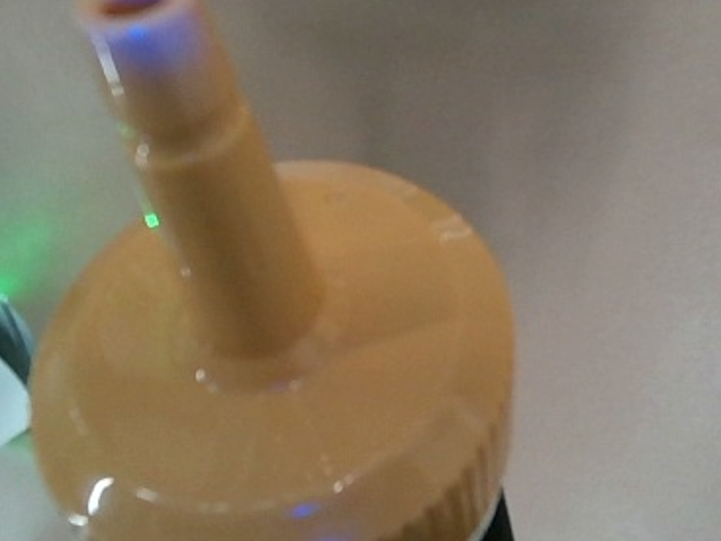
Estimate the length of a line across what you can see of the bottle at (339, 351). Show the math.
Real size ≈ 5.5 cm
Endpoints: (53, 316), (510, 372)
Apparent size = √((510 - 53)² + (372 - 316)²) = 460 px
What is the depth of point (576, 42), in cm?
26.6
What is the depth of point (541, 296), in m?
0.348
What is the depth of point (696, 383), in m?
0.347
